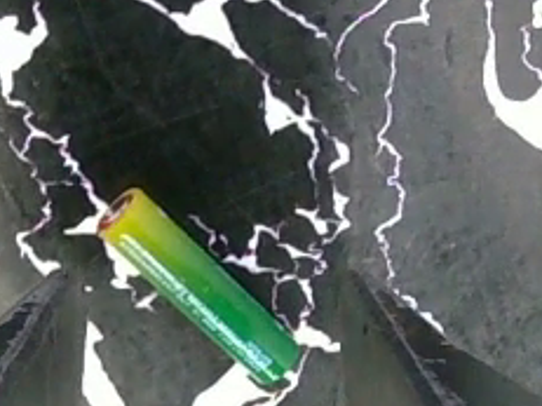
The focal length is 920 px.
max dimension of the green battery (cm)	4
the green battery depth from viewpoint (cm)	15
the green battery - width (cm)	1
